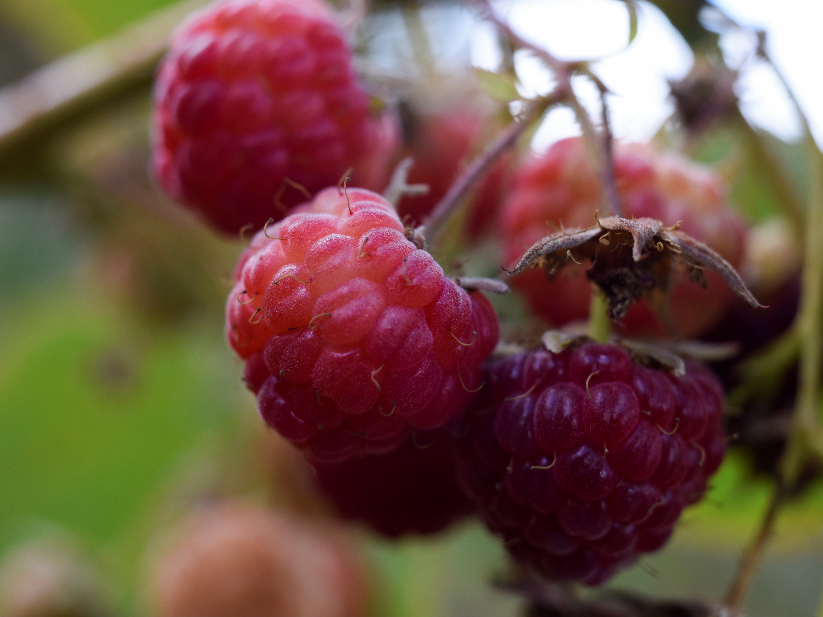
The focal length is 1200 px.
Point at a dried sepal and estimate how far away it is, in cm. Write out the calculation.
Position in the image: (630, 260)
Endpoints: (529, 250), (739, 275)
Size in pixels = √((739 − 529)² + (275 − 250)²) = 211 px
Real size ≈ 1.4 cm
Distance from the camera = focal length × real size ÷ size in pixels = 1200 × 1.4 ÷ 211 = 8.0 cm
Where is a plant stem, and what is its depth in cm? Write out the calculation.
Position in the image: (482, 167)
Endpoints: (426, 233), (550, 94)
Size in pixels = √((550 − 426)² + (233 − 94)²) = 186 px
Real size ≈ 1.3 cm
Distance from the camera = focal length × real size ÷ size in pixels = 1200 × 1.3 ÷ 186 = 8.4 cm
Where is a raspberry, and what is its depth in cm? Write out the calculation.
Position in the image: (589, 456)
Endpoints: (463, 489), (720, 419)
Size in pixels = √((720 − 463)² + (489 − 419)²) = 266 px
Real size ≈ 1.8 cm
Distance from the camera = focal length × real size ÷ size in pixels = 1200 × 1.8 ÷ 266 = 8.1 cm
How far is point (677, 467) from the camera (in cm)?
8.2
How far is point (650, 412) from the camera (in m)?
0.08
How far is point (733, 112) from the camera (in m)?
0.11
